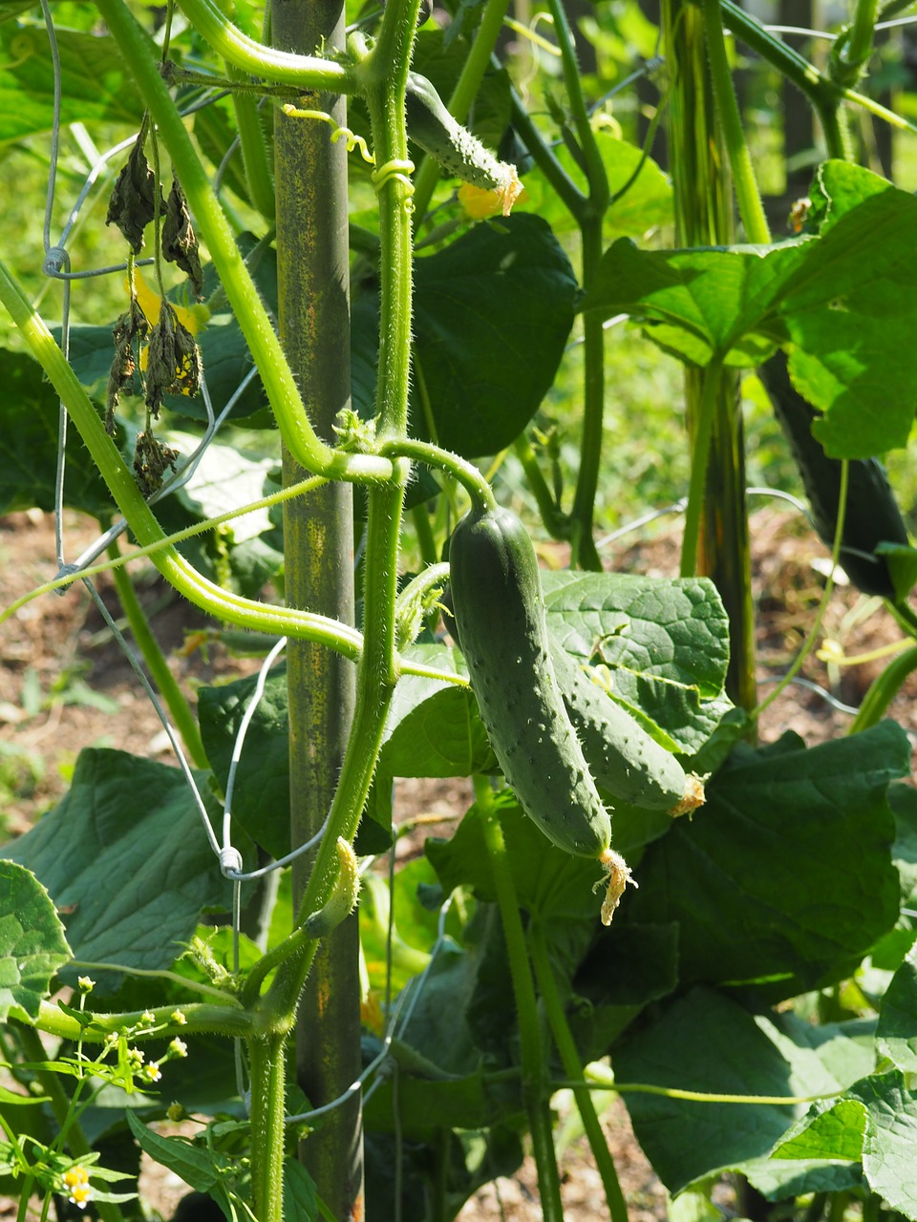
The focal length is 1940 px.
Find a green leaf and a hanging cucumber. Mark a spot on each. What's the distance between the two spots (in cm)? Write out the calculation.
Green leaf: pixel (781, 864), depth ~ 84.0 cm
Hanging cucumber: pixel (522, 680), depth ~ 59.3 cm
Gap across the image ~ 15.0 cm
Depth gap = 84.0 - 59.3 = 24.7 cm
Distance = sqrt(gap across the image**2 + depth gap**2) = sqrt(15.0**2 + 24.7**2) = 28.9 cm
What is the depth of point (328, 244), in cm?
66.4
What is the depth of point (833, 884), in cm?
83.0
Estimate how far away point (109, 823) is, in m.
0.824
